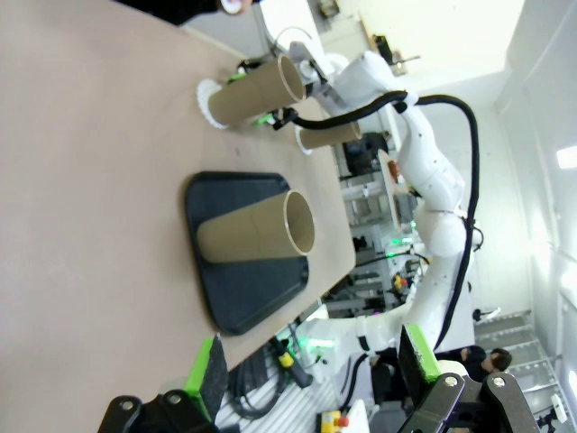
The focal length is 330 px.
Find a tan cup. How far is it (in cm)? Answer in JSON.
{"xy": [273, 227], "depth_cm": 39.2}
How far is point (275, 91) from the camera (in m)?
0.487
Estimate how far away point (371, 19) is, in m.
4.437
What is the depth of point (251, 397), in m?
0.708
